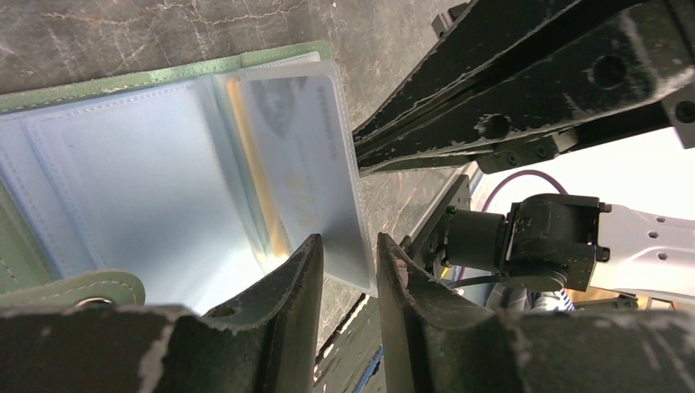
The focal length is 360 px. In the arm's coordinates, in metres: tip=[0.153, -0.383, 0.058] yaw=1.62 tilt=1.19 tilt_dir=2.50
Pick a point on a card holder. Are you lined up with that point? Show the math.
Card holder: pixel (122, 163)
Where the gripper would land if it went straight down: (284, 233)
Error right in the image ≈ -0.068 m
Error up in the image ≈ 0.032 m
Image right, in the arm's axes = (cos(yaw), sin(yaw)) = (cos(1.62), sin(1.62)) = (-0.049, 0.999)
Image up, in the arm's axes = (-sin(yaw), cos(yaw)) = (-0.999, -0.049)
Move = error right * image right + error up * image up = -0.068 * (-0.049, 0.999) + 0.032 * (-0.999, -0.049) = (-0.029, -0.070) m
Target = tip + move = (0.153, -0.383) + (-0.029, -0.070) = (0.124, -0.453) m
Distance to move = sqrt((-0.029)^2 + (-0.070)^2) = 0.076 m
Lined up (within 0.02 m)? 0.076 >= 0.02, so no
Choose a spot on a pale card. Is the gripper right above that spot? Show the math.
Pale card: pixel (295, 138)
Where the gripper would land if it went straight down: (284, 233)
Error right in the image ≈ -0.024 m (as if seen from straight overhead; perspective puts the point's pixel right of the landing spot)
Error up in the image ≈ 0.041 m
Image right, in the arm's axes = (cos(yaw), sin(yaw)) = (cos(1.62), sin(1.62)) = (-0.049, 0.999)
Image up, in the arm's axes = (-sin(yaw), cos(yaw)) = (-0.999, -0.049)
Move = error right * image right + error up * image up = -0.024 * (-0.049, 0.999) + 0.041 * (-0.999, -0.049) = (-0.040, -0.026) m
Target = tip + move = (0.153, -0.383) + (-0.040, -0.026) = (0.113, -0.409) m
Distance to move = sqrt((-0.040)^2 + (-0.026)^2) = 0.048 m
Lined up (within 0.02 m)? 0.048 >= 0.02, so no
